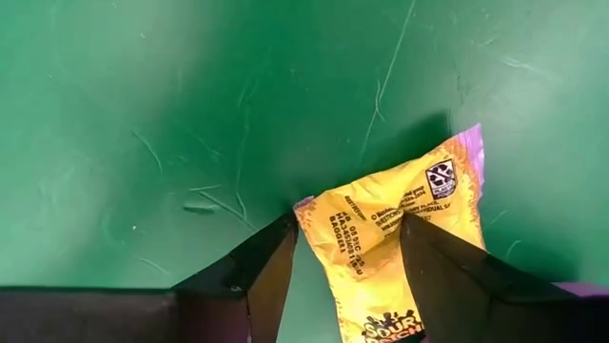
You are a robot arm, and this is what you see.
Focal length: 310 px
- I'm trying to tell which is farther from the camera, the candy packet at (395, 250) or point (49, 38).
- The candy packet at (395, 250)
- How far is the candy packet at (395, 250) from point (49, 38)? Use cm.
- 11.0 centimetres
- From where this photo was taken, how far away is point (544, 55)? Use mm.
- 89 millimetres
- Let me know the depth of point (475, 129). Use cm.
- 9.5 centimetres
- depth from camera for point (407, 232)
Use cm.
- 9.2 centimetres
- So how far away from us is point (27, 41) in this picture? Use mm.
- 69 millimetres
